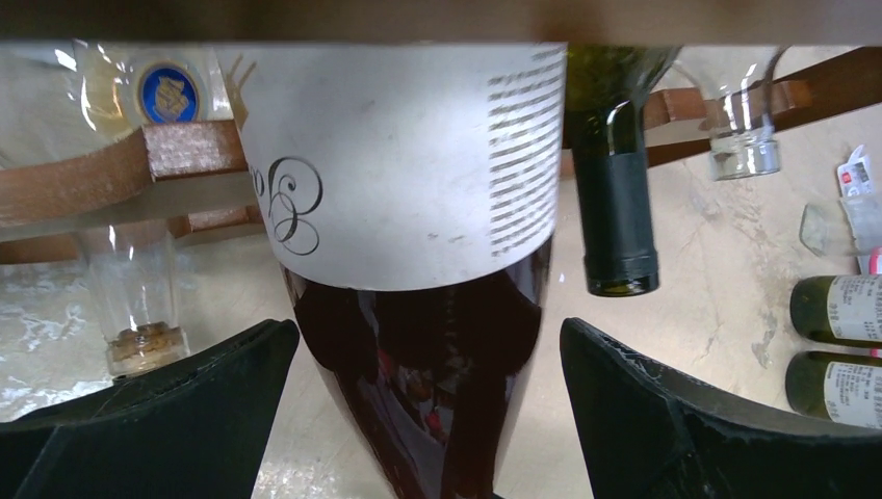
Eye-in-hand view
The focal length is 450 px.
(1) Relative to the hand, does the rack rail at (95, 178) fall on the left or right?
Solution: left
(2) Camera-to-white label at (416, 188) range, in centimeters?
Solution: 9.2
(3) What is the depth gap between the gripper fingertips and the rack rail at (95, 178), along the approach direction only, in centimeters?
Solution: 0.8
